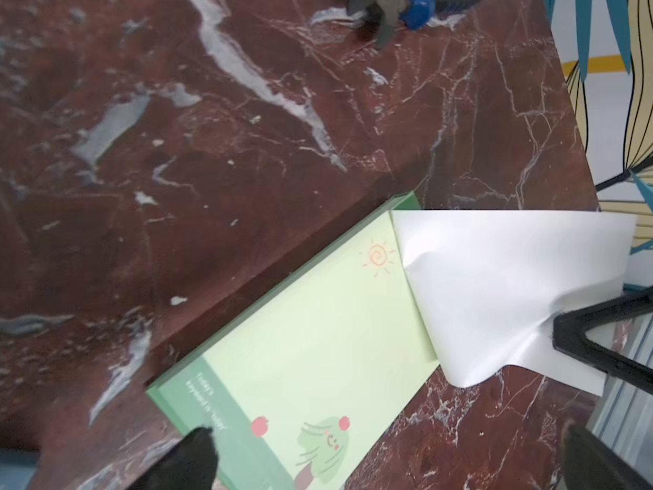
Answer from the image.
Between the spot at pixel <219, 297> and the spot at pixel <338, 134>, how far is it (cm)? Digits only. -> 10.0
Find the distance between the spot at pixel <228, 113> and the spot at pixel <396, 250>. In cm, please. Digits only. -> 10.3
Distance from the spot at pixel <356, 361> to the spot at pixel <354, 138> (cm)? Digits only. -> 11.3
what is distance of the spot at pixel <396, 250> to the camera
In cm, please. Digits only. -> 18.8
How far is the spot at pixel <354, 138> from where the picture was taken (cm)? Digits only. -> 20.0
